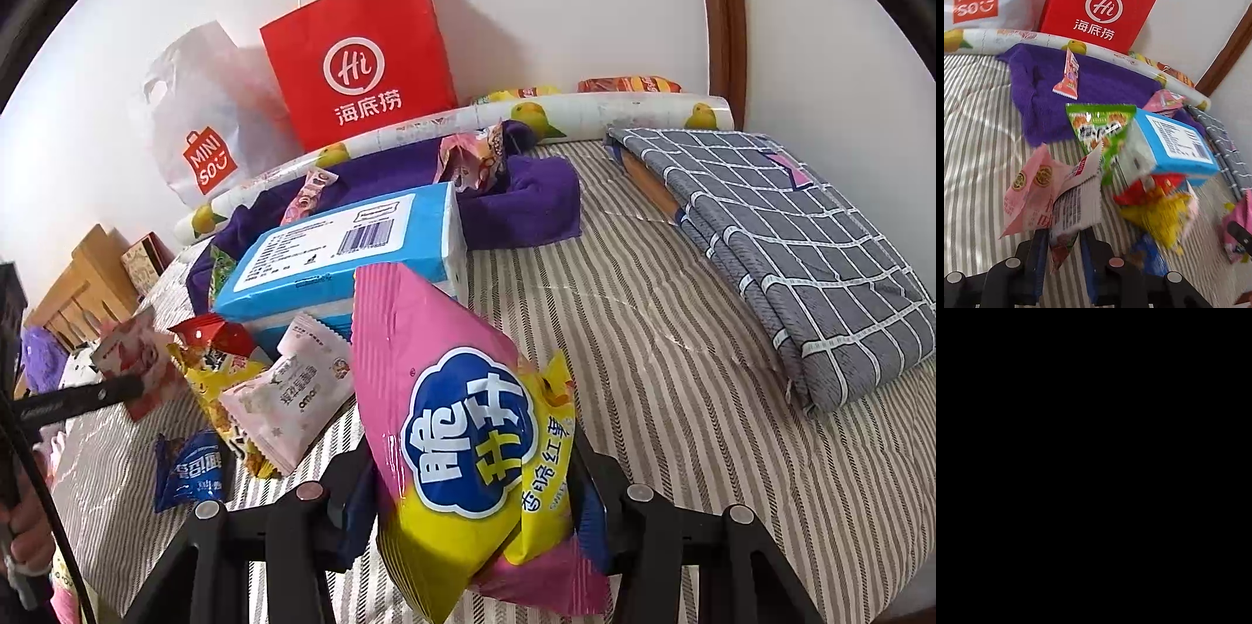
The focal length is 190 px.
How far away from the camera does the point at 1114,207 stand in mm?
203

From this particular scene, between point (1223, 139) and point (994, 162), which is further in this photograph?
point (1223, 139)

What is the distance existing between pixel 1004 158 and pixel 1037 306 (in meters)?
0.146

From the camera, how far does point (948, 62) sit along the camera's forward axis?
0.243 meters

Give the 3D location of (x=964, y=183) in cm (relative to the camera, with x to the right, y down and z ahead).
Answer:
(-12.0, 2.5, 14.3)

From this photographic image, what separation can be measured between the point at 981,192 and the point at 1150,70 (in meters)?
0.462

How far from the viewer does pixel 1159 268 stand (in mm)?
151

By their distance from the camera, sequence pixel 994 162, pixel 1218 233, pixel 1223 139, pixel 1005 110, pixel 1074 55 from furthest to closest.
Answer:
pixel 1223 139 > pixel 1074 55 > pixel 1218 233 > pixel 1005 110 > pixel 994 162

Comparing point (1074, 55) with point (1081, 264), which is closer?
point (1081, 264)

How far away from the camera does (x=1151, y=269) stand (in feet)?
0.488

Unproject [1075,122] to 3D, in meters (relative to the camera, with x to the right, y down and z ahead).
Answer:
(-0.023, -0.034, 0.203)

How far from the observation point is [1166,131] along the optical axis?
23.7cm

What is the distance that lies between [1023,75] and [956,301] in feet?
0.809

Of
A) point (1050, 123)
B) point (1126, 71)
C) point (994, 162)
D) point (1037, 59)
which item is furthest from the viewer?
point (1126, 71)

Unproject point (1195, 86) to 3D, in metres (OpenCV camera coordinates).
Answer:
(0.450, -0.311, 0.754)

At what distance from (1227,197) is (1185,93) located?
334mm

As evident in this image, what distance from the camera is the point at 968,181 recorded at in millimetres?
147

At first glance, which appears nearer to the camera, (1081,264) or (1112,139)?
(1081,264)

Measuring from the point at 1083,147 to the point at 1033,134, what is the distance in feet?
0.182

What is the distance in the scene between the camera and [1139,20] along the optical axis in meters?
0.378

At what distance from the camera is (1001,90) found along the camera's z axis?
0.809 feet

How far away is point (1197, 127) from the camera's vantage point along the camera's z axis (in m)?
0.367

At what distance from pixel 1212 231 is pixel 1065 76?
0.352 metres
